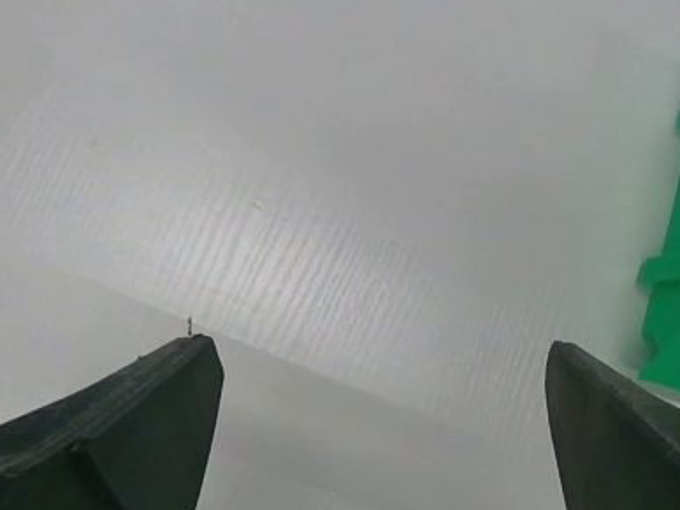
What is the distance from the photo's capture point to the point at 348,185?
1.101 ft

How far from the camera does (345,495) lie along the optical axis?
0.313 meters

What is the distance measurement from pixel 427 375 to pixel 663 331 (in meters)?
0.112

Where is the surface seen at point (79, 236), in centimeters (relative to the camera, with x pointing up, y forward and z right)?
(0.8, 32.0, -11.6)

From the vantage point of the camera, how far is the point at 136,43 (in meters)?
0.336

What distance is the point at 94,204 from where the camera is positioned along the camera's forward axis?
322mm

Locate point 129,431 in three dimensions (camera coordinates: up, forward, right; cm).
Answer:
(-2.6, 10.4, -3.1)

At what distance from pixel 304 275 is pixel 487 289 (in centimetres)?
9.0

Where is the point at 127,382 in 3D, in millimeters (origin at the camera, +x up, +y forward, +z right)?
(-21, 114, -34)

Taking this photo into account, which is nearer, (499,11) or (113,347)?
(113,347)

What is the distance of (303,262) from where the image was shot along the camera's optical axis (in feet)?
1.075

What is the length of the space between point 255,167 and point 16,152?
0.347ft

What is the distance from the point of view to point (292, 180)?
1.093 feet

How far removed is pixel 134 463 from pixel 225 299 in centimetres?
21.7

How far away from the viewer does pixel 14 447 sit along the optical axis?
87 mm

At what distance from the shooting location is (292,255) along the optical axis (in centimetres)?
32.8

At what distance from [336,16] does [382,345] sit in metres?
0.165

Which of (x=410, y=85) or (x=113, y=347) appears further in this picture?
(x=410, y=85)

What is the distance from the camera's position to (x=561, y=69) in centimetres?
35.7

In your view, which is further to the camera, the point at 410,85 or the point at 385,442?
the point at 410,85

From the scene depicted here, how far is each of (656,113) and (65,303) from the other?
311 millimetres
